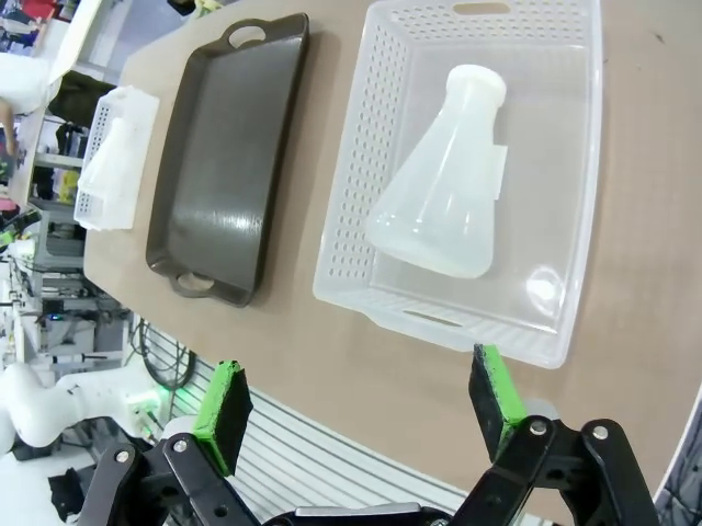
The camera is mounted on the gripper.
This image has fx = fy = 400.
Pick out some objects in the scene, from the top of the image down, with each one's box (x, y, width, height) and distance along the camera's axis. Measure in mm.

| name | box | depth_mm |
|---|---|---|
| translucent white plastic basket | [314, 0, 288, 368] | 301 |
| dark brown serving tray | [146, 14, 162, 293] | 553 |
| white plastic conical flask | [365, 65, 142, 213] | 287 |
| translucent white plastic basket | [75, 87, 84, 143] | 687 |

